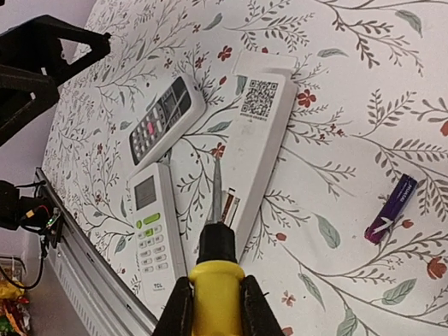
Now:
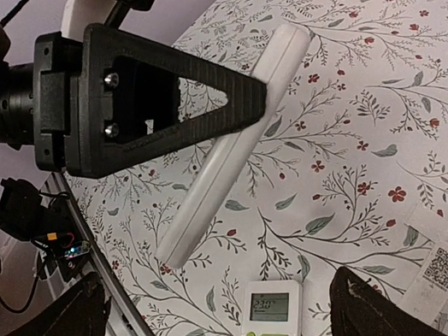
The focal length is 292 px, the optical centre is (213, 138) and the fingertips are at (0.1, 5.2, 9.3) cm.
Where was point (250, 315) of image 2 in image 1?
[136, 206]
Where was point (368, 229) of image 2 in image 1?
[206, 95]
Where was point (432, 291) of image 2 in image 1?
[251, 125]
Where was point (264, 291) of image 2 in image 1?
[140, 181]
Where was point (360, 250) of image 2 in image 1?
[203, 116]
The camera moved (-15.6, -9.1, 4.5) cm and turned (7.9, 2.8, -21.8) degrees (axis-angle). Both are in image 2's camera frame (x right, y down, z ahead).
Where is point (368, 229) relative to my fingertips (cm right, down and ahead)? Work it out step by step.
Same point in image 1: (206, 95)
Lens distortion: too large to triangulate
Depth ≈ 23.8 cm
Right of the camera ≈ 14.5 cm
Down from the camera ≈ 8.5 cm
From the fingertips = (right, down, depth) − fingertips = (14.5, 8.5, 23.8) − (0.1, 5.2, 9.3) = (14.4, 3.3, 14.5) cm
If I closed now, would that point be between the fingertips? no
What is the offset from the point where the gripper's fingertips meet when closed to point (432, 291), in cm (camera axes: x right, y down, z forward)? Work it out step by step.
Same point in image 1: (251, 125)
Lens distortion: too large to triangulate
Depth ≈ 16.1 cm
Right of the camera ≈ 17.0 cm
Down from the camera ≈ 11.9 cm
From the fingertips = (right, down, depth) − fingertips = (17.0, 11.9, 16.1) − (0.1, 5.2, 9.3) = (16.9, 6.7, 6.8) cm
If I closed now, would that point be between the fingertips? no
